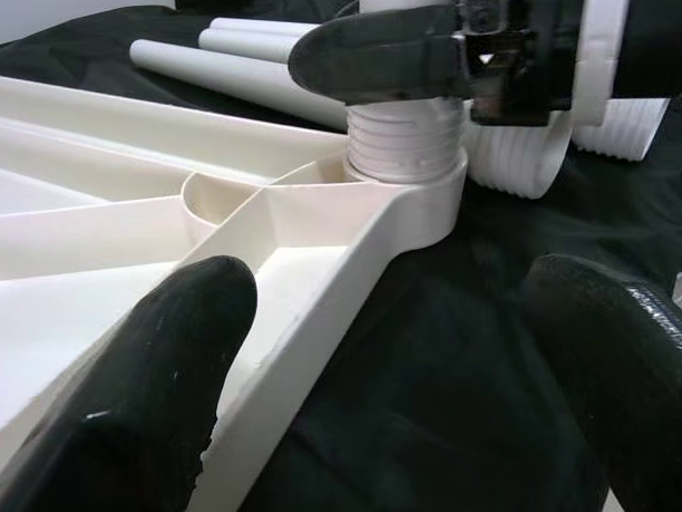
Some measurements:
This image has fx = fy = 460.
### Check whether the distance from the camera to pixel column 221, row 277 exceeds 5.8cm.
yes

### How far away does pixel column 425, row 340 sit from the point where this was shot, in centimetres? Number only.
17.1

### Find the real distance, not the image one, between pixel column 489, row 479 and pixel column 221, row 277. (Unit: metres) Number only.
0.100

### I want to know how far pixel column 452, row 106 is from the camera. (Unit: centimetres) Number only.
16.1

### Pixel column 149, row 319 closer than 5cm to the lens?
no

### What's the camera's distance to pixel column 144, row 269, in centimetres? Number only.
18.6

